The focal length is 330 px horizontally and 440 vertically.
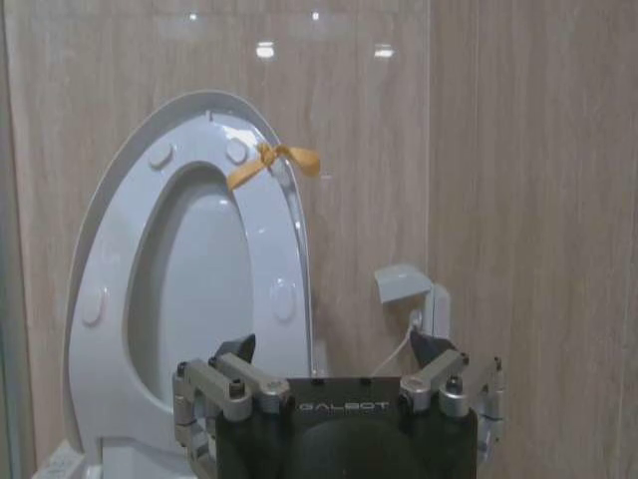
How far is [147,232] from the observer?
0.536 meters

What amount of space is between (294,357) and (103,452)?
0.342m

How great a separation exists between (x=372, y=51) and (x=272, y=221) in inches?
19.79

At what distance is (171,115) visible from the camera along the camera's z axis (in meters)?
0.591

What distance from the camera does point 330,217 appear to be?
0.861 metres

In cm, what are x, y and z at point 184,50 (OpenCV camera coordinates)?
(-35.1, -36.5, 81.3)

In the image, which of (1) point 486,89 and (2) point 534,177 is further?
(1) point 486,89

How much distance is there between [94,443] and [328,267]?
55.5 cm

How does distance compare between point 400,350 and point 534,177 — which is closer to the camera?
point 534,177

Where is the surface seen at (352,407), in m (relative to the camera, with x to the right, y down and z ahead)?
(0.012, 0.050, 0.132)

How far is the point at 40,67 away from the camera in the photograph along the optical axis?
2.659 ft

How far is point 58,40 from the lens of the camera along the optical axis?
80.2cm

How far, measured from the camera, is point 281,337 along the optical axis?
1.588 ft

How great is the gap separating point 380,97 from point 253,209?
0.472 metres

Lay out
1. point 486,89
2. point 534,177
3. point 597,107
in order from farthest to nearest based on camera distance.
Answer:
1. point 486,89
2. point 534,177
3. point 597,107

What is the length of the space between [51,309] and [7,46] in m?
0.506

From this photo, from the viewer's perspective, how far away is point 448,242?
0.726m

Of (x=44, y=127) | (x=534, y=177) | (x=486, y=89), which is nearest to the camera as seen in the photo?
(x=534, y=177)

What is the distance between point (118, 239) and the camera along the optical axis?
1.732 feet

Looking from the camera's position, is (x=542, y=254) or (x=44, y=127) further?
(x=44, y=127)

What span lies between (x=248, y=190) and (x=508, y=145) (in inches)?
16.20

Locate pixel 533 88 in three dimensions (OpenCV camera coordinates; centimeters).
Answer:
(28.4, -15.6, 43.5)

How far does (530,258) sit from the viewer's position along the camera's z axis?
1.451 ft
